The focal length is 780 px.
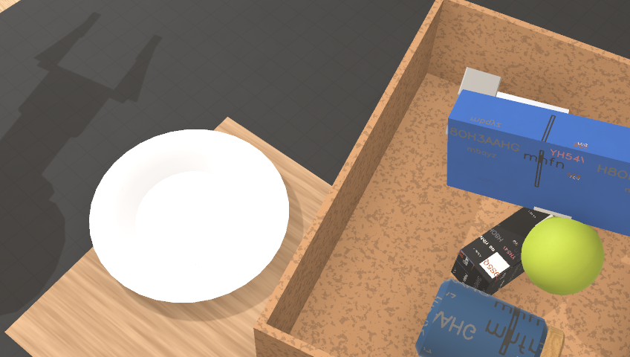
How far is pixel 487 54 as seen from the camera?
82.3 centimetres

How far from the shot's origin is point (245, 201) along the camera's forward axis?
792 millimetres

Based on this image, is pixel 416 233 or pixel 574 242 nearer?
pixel 574 242

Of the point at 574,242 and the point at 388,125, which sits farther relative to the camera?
the point at 388,125

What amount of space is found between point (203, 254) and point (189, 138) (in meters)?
0.130

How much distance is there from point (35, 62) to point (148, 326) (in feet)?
1.154

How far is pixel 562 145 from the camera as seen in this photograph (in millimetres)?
617

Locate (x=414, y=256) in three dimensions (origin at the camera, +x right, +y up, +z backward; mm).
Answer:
(98, -77, -766)

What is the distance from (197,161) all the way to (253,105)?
0.097 m

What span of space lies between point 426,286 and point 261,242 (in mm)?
164

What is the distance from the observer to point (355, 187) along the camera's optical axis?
0.742 m

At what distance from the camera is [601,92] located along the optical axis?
0.793m

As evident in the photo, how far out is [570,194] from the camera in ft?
2.141

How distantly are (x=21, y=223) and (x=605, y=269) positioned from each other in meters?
0.577

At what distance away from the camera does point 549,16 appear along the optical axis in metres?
0.945

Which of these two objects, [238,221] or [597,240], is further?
[238,221]

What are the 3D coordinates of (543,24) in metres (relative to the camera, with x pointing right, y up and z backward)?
(0.274, 0.185, -0.939)

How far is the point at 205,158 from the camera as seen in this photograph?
812 mm

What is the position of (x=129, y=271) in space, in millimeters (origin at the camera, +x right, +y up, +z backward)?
(-174, -88, -736)

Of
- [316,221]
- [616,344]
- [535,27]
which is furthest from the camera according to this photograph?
[535,27]

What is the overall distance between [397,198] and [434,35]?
0.178 meters

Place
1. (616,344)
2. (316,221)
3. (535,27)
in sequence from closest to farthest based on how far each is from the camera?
(316,221) → (616,344) → (535,27)

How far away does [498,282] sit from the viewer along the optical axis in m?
0.719
